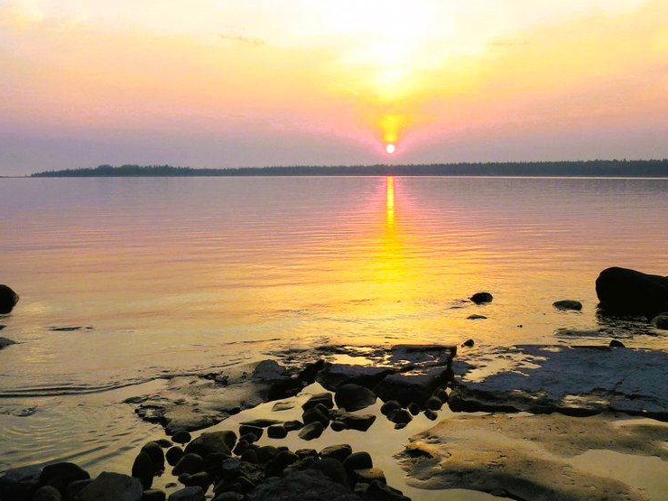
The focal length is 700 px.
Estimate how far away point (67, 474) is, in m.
5.199
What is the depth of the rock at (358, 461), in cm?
564.1
